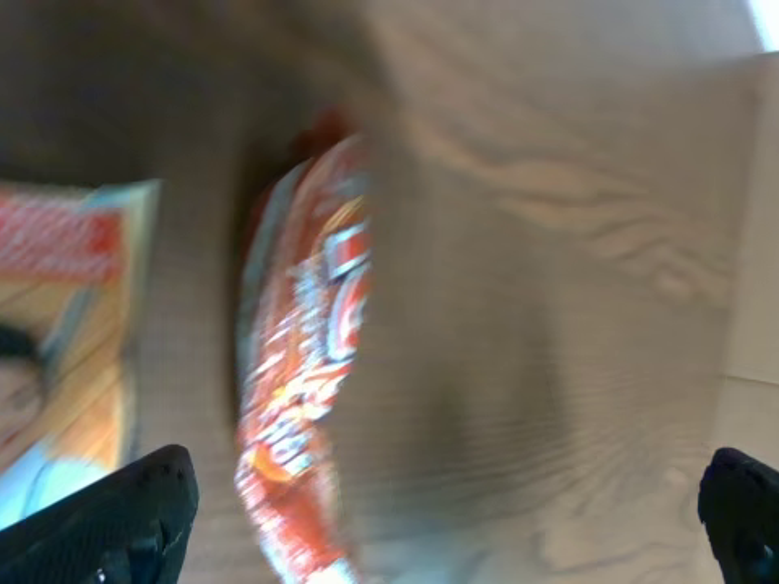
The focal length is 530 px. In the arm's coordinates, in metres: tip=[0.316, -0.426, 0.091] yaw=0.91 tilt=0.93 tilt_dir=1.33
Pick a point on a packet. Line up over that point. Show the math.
Packet: pixel (304, 339)
Going straight down, the gripper lands at: (193, 379)
Error right in the image ≈ 0.019 m
Error up in the image ≈ 0.013 m
Image right, in the arm's axes = (cos(yaw), sin(yaw)) = (cos(0.91), sin(0.91)) = (0.614, 0.790)
Image up, in the arm's axes = (-sin(yaw), cos(yaw)) = (-0.790, 0.614)
Move = error right × image right + error up × image up = 0.019 × (0.614, 0.790) + 0.013 × (-0.790, 0.614) = (0.001, 0.023) m
Goal = tip + move = (0.316, -0.426) + (0.001, 0.023) = (0.317, -0.403) m
Distance to move = √(0.001² + 0.023²) = 0.023 m
Lined up before the move (within 0.02 m)? 0.023 ≥ 0.02, so no
